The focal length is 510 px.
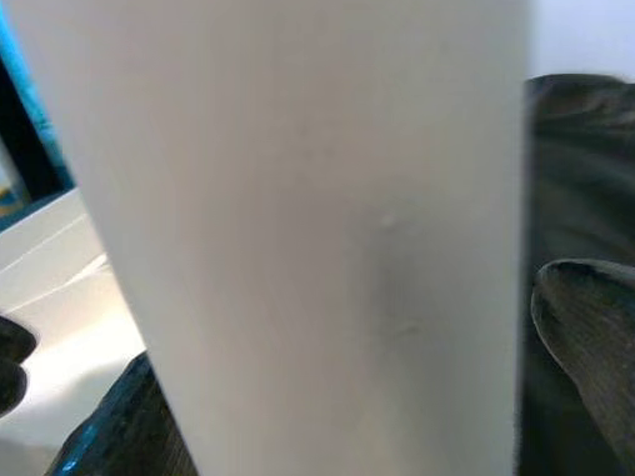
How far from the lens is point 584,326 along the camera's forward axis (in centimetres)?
7.6

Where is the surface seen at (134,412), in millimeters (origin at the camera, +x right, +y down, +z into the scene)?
(-24, 23, 66)

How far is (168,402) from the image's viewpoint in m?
0.069

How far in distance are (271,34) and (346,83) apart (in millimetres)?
10

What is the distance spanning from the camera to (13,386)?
149 millimetres

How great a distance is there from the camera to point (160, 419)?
6.7cm

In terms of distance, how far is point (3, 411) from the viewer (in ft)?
0.478

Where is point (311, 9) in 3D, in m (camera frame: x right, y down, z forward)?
(-0.001, -0.025, 0.056)

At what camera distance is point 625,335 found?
6.8 centimetres

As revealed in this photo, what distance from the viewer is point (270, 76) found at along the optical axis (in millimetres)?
57

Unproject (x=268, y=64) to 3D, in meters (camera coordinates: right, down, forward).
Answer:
(-0.005, -0.019, 0.057)

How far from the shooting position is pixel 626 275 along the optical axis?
0.079 metres

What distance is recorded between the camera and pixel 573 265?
0.092 metres
